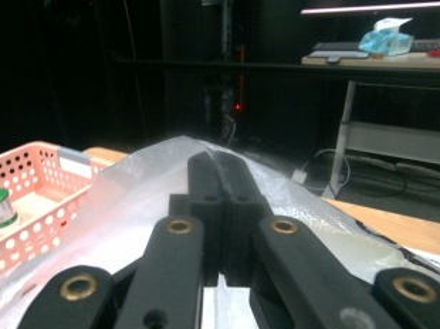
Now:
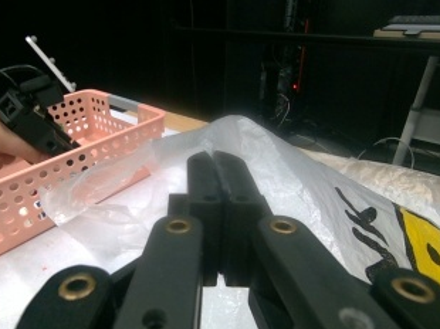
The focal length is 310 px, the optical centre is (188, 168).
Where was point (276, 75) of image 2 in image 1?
[219, 98]
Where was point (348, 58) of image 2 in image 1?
[282, 79]
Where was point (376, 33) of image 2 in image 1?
[304, 60]
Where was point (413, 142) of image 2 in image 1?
[347, 151]
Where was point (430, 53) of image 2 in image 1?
[350, 78]
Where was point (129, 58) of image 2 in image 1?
[73, 93]
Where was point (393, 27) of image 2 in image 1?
[317, 54]
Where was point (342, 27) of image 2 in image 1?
[274, 51]
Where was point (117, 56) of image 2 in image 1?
[59, 91]
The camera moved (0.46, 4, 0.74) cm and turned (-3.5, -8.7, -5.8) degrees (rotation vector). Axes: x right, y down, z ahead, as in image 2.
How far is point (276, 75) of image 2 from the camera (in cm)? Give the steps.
In image 1: (219, 98)
Lens distortion: small
Without the rotation = (219, 98) rotated by (3.5, 8.7, 5.8) degrees = (277, 82)
Disparity in y = 82 − 75 = 7 px, too small to triangulate
Depth ≈ 189.2 cm
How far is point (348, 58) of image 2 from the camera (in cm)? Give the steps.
In image 1: (282, 79)
Lens distortion: small
Without the rotation = (282, 79) rotated by (3.5, 8.7, 5.8) degrees = (349, 65)
Disparity in y = 65 − 58 = 7 px, too small to triangulate
Depth ≈ 164.1 cm
